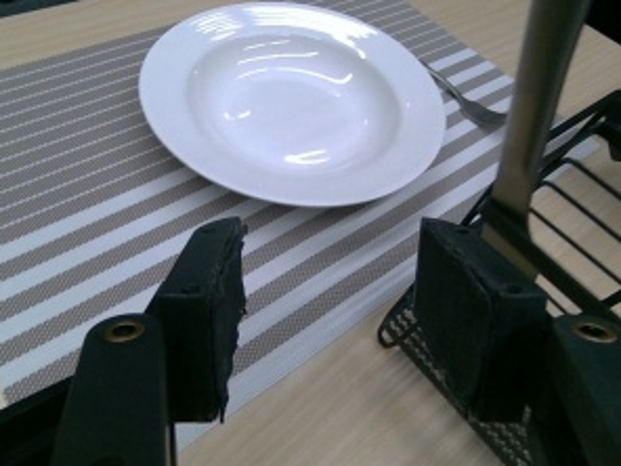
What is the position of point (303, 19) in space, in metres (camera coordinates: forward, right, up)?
(0.369, -0.006, 0.173)

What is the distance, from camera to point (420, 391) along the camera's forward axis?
244mm

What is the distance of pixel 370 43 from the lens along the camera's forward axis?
365mm

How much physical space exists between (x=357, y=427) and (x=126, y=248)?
0.161 metres

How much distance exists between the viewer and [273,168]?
0.298 metres

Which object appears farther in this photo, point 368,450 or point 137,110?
point 137,110

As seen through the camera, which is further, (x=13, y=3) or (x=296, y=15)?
(x=13, y=3)

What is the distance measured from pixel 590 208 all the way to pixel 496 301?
1.084 ft

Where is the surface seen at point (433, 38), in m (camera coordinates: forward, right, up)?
(0.445, 0.119, 0.188)

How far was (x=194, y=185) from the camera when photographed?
0.295m

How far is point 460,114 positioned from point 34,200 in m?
0.324

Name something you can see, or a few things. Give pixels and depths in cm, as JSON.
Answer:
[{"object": "white plate", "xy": [290, 97], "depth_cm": 34.8}, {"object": "striped placemat", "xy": [59, 202], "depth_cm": 27.1}, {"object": "metal utensil handle", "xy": [538, 97], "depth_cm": 11.8}, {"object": "fork", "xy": [466, 101], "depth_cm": 39.0}]

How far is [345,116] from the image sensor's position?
13.64 inches

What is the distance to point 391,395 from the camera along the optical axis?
24.1 centimetres

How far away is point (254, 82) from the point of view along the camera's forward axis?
1.146 ft

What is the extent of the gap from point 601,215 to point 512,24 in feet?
0.830

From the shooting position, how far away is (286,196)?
25.9 cm

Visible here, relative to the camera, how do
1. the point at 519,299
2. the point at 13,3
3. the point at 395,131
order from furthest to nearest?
the point at 13,3
the point at 395,131
the point at 519,299
